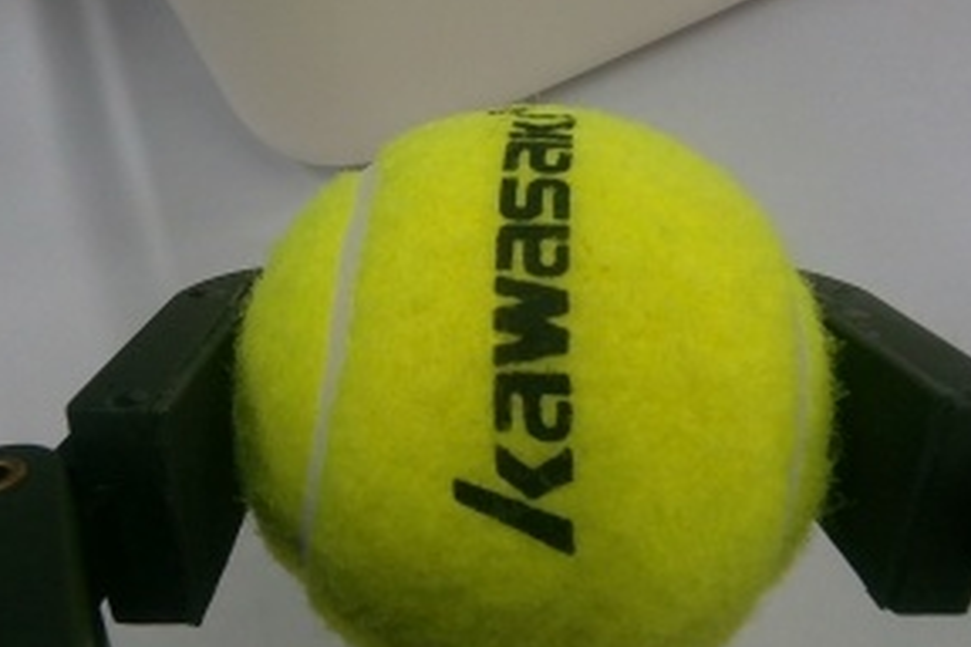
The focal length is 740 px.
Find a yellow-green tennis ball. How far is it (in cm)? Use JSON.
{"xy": [534, 395], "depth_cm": 6.4}
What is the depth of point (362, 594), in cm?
6.8
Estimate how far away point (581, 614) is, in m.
0.064
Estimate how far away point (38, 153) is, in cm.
22.5
